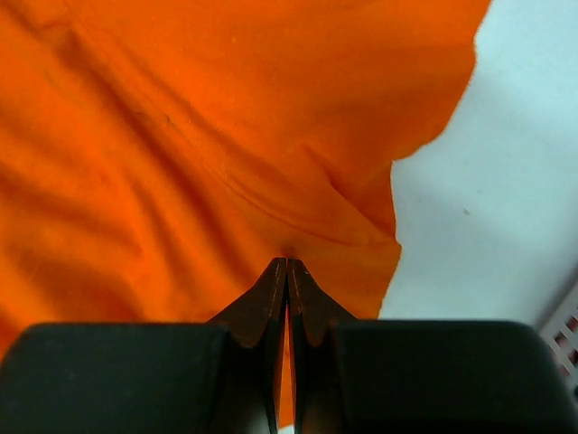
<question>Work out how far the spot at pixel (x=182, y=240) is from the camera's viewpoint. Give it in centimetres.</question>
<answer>16</answer>
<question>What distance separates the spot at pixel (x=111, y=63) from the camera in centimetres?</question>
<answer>13</answer>
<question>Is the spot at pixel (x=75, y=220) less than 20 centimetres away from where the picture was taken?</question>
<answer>yes</answer>
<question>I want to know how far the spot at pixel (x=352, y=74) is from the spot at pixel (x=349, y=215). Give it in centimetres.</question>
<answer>6</answer>
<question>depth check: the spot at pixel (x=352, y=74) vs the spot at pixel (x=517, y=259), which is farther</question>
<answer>spot at pixel (x=517, y=259)</answer>
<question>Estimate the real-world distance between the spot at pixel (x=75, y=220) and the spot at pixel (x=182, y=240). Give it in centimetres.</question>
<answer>5</answer>
